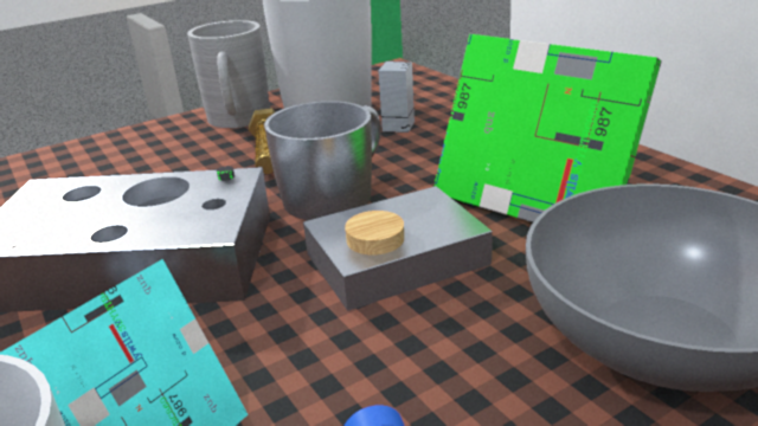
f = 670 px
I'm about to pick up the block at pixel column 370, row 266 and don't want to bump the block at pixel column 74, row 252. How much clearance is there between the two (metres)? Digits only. 0.04
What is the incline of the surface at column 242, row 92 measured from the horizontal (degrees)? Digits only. 88
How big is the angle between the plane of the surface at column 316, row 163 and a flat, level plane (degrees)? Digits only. 88
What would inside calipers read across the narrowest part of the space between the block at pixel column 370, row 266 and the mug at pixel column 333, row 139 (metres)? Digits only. 0.03
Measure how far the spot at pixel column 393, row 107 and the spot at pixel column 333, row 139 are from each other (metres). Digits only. 0.19
